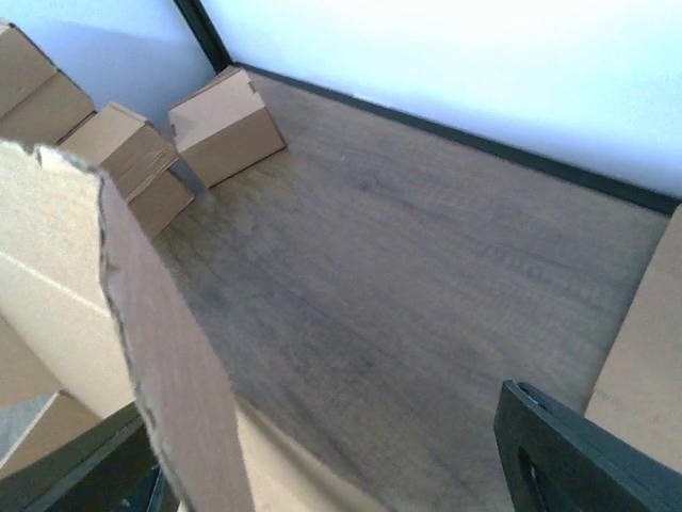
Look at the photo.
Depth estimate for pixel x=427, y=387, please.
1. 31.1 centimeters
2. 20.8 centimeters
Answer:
1
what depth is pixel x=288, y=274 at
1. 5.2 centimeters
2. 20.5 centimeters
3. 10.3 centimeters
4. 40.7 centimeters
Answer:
4
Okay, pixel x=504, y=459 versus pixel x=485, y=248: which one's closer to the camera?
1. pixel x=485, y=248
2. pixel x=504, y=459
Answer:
2
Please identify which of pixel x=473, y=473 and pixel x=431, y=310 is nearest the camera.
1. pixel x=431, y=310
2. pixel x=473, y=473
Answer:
2
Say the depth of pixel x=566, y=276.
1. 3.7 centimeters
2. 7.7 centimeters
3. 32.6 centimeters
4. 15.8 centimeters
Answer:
3
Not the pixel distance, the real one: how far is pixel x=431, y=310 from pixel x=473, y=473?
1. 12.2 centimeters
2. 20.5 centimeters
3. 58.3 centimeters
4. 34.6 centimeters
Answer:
1
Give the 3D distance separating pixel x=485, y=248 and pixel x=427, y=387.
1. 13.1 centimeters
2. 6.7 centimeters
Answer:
1
